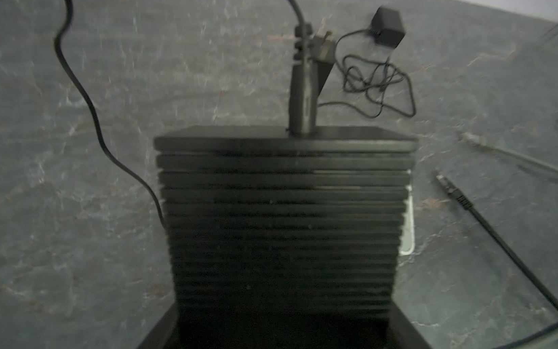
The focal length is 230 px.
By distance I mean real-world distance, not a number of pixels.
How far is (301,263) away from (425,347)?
0.128 feet

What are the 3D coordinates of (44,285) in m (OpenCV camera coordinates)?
(-0.161, 0.071, 0.157)

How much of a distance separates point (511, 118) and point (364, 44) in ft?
0.79

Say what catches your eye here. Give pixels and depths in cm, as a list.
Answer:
- plug (302,103): 6.4 cm
- ribbed black switch (282,222): 6.3 cm

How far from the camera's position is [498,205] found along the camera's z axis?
0.877 feet

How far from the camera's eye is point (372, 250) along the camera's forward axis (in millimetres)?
66

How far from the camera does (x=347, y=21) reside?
0.35m

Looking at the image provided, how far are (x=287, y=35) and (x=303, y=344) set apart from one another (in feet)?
1.08

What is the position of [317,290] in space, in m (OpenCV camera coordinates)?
(0.011, 0.032, 0.068)

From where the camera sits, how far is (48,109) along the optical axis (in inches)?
8.08

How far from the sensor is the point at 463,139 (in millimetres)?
298

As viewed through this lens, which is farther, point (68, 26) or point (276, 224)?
point (68, 26)

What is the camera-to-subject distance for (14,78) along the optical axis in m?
0.21

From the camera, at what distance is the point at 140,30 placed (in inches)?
10.33

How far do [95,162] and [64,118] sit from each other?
54mm

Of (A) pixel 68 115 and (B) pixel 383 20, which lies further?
(B) pixel 383 20

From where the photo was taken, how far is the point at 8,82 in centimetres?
20.7

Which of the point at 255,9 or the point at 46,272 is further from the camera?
the point at 255,9
